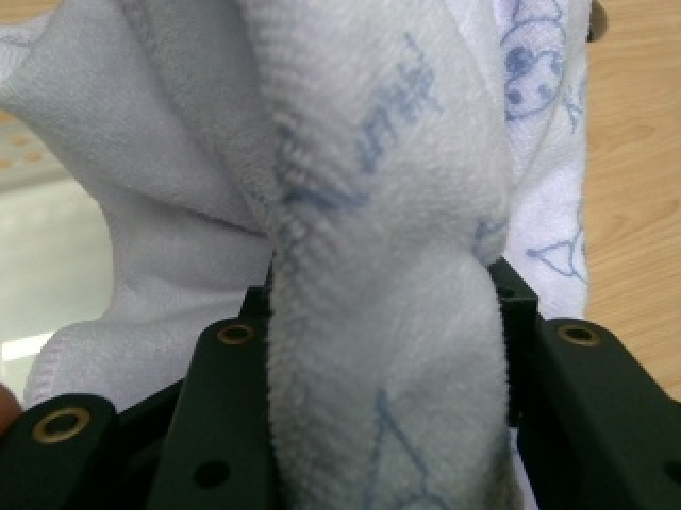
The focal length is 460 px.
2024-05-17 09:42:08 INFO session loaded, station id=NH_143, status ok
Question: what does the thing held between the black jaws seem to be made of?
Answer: it looks like soft, fuzzy terry fabric.

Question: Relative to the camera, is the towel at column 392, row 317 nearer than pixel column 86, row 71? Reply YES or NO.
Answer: YES.

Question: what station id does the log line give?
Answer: the station id in the log is NH_143.

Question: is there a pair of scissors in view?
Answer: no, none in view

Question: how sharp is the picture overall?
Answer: a bit soft and grainy

